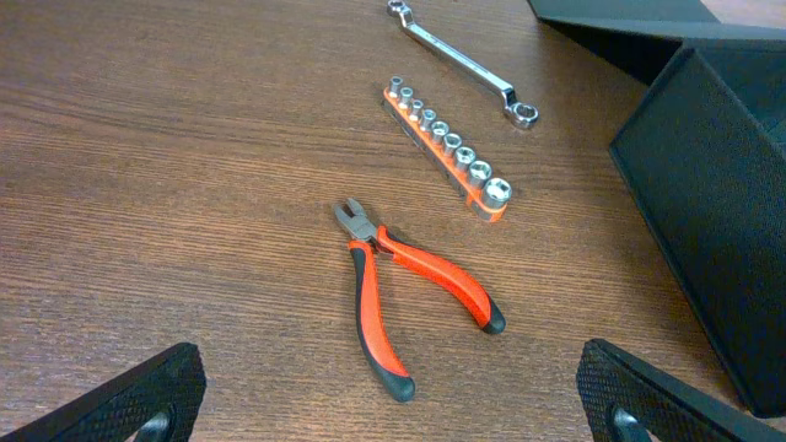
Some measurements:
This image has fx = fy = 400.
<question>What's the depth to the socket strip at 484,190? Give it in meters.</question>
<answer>0.231 meters from the camera.</answer>
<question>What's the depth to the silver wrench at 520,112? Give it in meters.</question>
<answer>0.290 meters from the camera.</answer>
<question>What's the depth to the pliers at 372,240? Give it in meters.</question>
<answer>0.216 meters from the camera.</answer>
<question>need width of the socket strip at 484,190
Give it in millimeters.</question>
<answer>Probably around 21 millimeters.</answer>
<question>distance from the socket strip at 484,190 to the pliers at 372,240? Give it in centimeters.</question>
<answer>Straight line: 7.1 centimeters.</answer>
